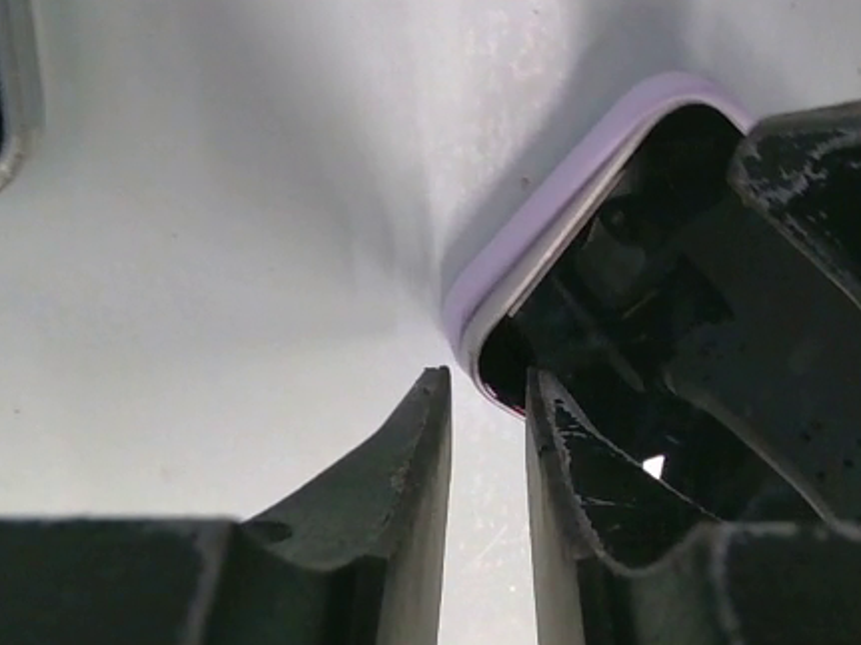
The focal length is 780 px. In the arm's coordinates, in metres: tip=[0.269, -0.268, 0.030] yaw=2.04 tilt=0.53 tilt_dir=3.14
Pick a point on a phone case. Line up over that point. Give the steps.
Phone case: at (16, 50)
Going straight down, the gripper lands at: (480, 371)
Error right in the image ≈ -0.070 m
Error up in the image ≈ 0.063 m
Image right, in the arm's axes = (cos(yaw), sin(yaw)) = (cos(2.04), sin(2.04)) = (-0.452, 0.892)
Image up, in the arm's axes = (-sin(yaw), cos(yaw)) = (-0.892, -0.452)
Move = error right * image right + error up * image up = -0.070 * (-0.452, 0.892) + 0.063 * (-0.892, -0.452) = (-0.025, -0.091) m
Target = tip + move = (0.269, -0.268) + (-0.025, -0.091) = (0.244, -0.359) m
Distance to move = sqrt((-0.025)^2 + (-0.091)^2) = 0.094 m
Lined up before moving (within 0.02 m)? 0.094 >= 0.02, so no
